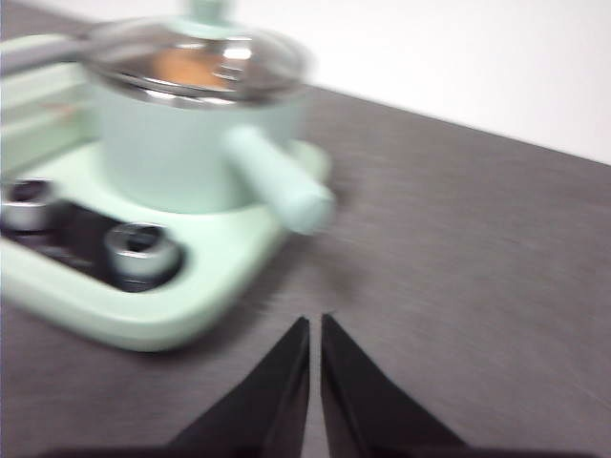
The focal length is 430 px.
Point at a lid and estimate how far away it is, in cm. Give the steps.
Pixel: (200, 54)
Endpoints: (91, 40), (304, 56)
Size in pixels = √((304 - 91)² + (56 - 40)²) = 214 px
Physical size ≈ 14.8 cm
Depth = focal length · physical size / size in pixels = 430 · 14.8 / 214 = 29.7 cm
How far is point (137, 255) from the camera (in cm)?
24.0
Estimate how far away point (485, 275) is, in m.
0.390
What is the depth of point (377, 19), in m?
0.647
